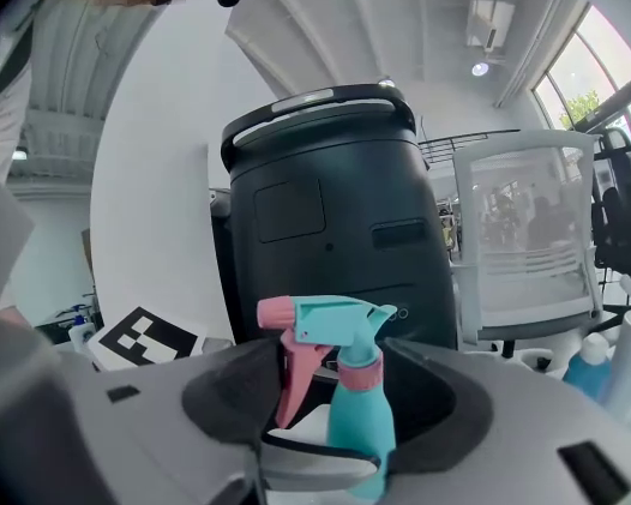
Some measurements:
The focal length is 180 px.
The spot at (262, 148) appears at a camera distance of 38.9 cm.
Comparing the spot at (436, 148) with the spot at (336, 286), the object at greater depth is the spot at (436, 148).
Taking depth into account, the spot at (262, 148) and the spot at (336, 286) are 35.8 cm apart.
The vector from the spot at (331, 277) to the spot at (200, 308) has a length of 27.6 cm.
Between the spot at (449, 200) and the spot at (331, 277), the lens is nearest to the spot at (331, 277).
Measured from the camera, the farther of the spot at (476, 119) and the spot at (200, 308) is the spot at (476, 119).
